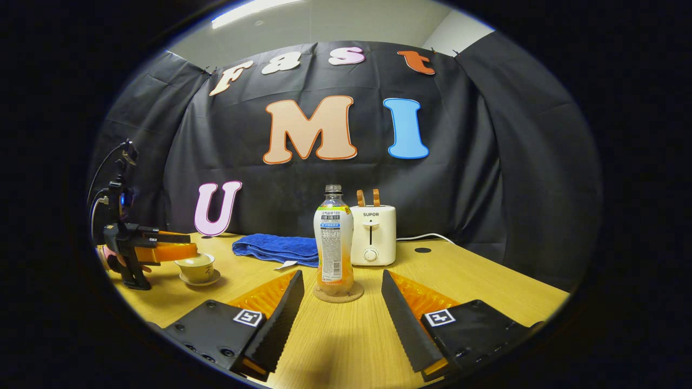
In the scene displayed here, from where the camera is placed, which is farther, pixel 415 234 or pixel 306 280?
pixel 415 234

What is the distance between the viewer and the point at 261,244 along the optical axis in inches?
18.99

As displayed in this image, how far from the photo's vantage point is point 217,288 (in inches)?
9.06

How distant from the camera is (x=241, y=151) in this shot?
0.671 metres

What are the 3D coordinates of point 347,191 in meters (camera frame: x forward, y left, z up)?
(0.656, -0.013, 0.035)

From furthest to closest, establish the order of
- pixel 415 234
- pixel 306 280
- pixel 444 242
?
pixel 415 234, pixel 444 242, pixel 306 280

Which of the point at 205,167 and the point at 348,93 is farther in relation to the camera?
the point at 205,167

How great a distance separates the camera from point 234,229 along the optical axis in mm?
712

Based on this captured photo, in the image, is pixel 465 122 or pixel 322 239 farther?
pixel 465 122

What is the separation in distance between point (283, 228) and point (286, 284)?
620mm

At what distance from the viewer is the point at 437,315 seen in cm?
6.1

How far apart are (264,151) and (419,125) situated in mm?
667

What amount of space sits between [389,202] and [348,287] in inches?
17.32

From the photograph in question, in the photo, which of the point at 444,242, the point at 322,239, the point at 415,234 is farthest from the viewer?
the point at 415,234

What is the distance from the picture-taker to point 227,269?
329 mm

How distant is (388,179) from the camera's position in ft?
2.116

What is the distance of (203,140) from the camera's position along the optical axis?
68.3 centimetres

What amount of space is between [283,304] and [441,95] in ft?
3.115

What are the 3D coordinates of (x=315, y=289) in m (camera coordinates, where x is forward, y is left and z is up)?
(0.282, 0.054, -0.193)

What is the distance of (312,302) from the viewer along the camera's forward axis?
24.5 centimetres

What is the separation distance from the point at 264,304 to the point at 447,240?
0.691 metres

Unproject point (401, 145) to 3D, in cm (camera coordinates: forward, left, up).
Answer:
(62.0, -22.4, 23.9)

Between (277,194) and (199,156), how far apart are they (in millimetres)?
591
